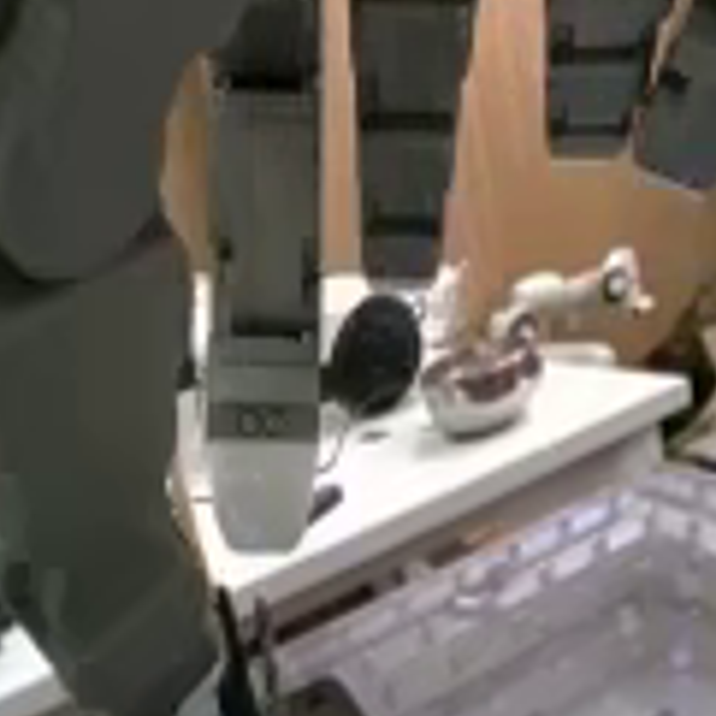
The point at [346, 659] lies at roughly 0.29 m from the camera.
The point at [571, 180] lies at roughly 2.93 m from the camera.
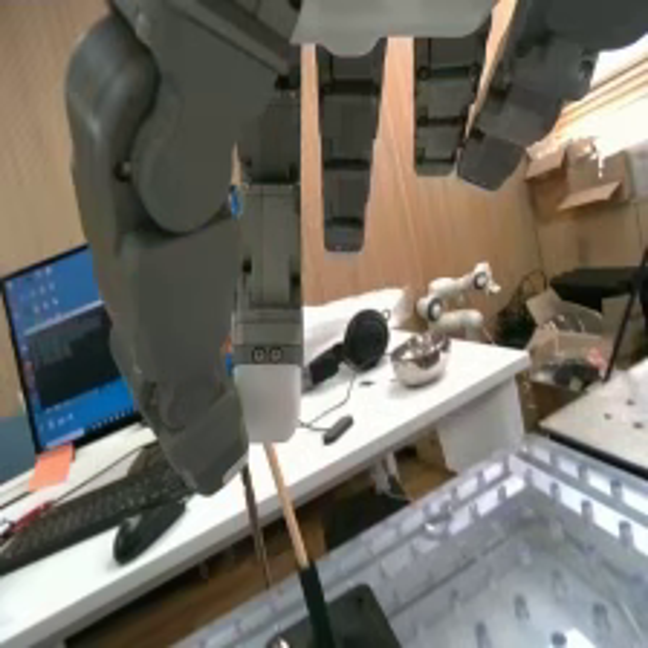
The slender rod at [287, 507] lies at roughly 0.21 m from the camera.
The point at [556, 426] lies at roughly 0.34 m from the camera.
